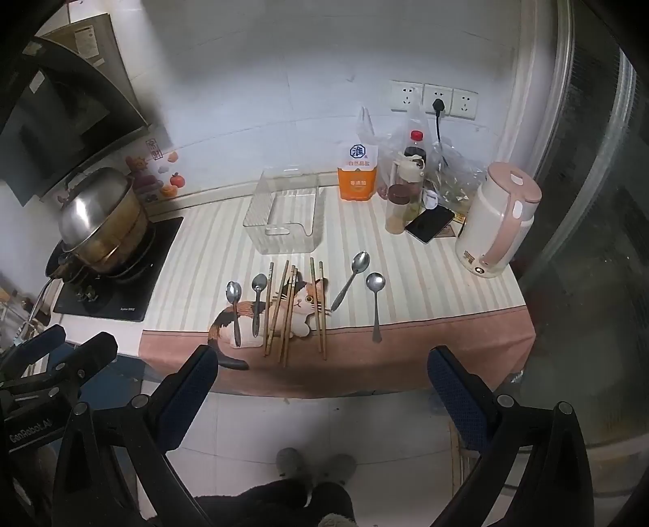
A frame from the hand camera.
depth of pixel (x=132, y=202)
(in m) Answer: about 0.52 m
Q: distance between pixel (x=139, y=308) and pixel (x=132, y=202), in m? Answer: about 0.29 m
is pixel (x=423, y=473) more distant from the lens than pixel (x=281, y=228)
(Y/N) Answer: Y
What's the depth to pixel (x=139, y=308), in m? Answer: about 0.55 m
What's the range from the camera to pixel (x=199, y=107), in m? Answer: about 0.51 m
I want to know how far pixel (x=413, y=184) is from the camera. (in m) Answer: about 0.54 m
how far away is pixel (x=384, y=150) from the camera in this shot
(in m) Answer: about 0.59 m
how far apart pixel (x=413, y=184) and pixel (x=423, y=473)
(in m) Answer: about 1.18 m
